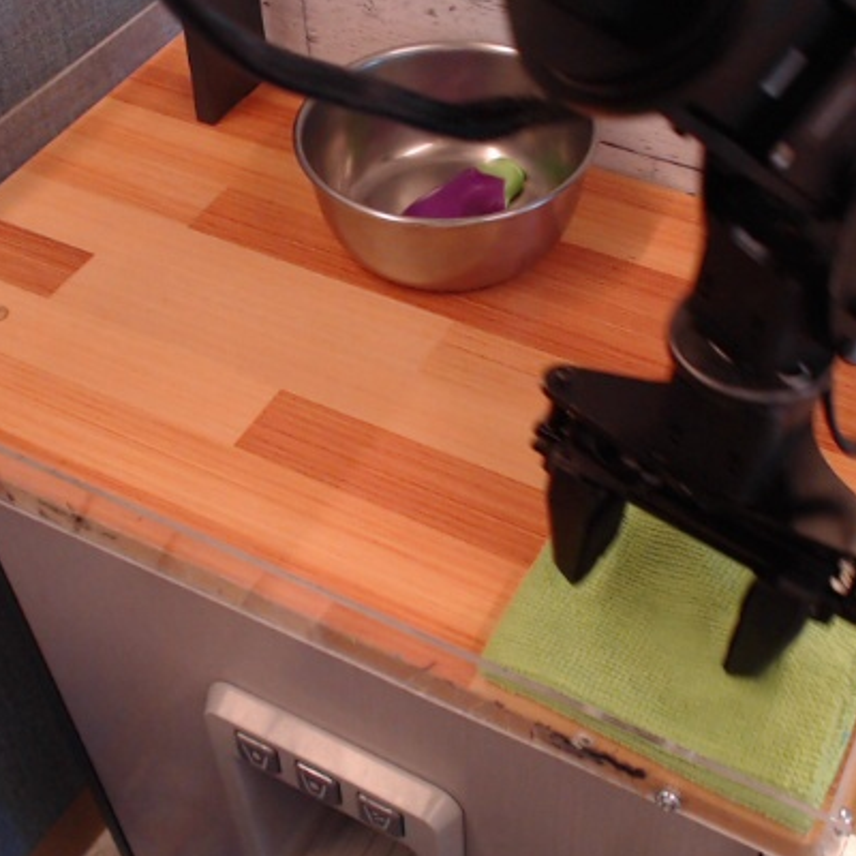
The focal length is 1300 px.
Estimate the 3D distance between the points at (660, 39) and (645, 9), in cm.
0.5
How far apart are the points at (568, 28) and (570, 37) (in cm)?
0.2
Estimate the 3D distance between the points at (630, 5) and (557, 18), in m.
0.014
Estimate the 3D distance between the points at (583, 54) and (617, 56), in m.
0.005
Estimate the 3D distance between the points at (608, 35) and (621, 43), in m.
0.002
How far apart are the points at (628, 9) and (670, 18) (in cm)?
0.6
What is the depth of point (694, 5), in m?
0.186
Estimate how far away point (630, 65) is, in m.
0.196
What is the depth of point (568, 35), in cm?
19.6
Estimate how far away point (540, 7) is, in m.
0.200
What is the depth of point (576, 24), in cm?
19.5
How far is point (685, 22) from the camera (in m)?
0.188
